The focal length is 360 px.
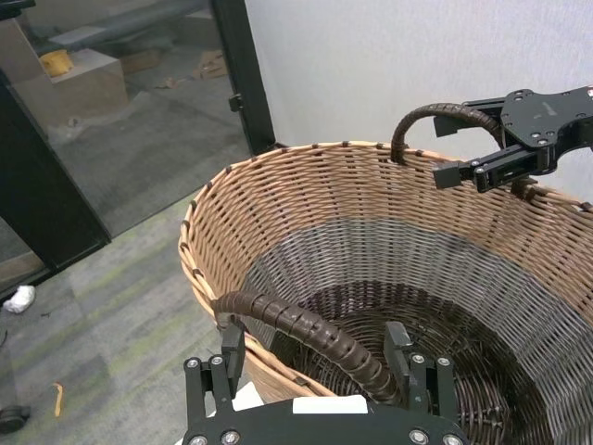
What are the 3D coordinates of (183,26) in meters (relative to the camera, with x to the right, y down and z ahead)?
(-0.484, -0.891, 1.609)

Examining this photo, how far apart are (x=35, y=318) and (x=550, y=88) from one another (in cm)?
198.0

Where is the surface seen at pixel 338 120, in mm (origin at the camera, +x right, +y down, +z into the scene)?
(209, -478, 1637)

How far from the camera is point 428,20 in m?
1.080

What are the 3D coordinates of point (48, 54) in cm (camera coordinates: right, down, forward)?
(-91.1, -64.3, 134.6)

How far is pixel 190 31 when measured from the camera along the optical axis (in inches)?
64.36

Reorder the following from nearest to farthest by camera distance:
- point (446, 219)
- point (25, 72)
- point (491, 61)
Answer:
point (446, 219) → point (491, 61) → point (25, 72)

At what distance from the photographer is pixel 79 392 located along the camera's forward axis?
3.996 ft

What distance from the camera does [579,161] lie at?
0.955 meters

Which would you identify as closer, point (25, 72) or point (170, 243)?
point (25, 72)

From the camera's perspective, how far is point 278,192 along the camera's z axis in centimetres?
44.4

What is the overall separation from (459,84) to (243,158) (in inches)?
51.54

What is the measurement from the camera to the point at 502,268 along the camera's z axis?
38.9 centimetres

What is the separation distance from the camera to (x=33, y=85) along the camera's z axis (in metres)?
1.358

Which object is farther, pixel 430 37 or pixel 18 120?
pixel 18 120

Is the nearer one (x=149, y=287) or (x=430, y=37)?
(x=430, y=37)

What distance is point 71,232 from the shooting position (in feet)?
5.455

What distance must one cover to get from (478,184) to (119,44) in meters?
1.651

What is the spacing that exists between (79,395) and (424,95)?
1.547 m

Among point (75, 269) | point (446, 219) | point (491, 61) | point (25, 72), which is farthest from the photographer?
point (75, 269)

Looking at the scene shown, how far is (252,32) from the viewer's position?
1769 mm

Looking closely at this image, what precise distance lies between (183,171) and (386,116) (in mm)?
1089

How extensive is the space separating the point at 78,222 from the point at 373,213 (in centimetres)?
162.1
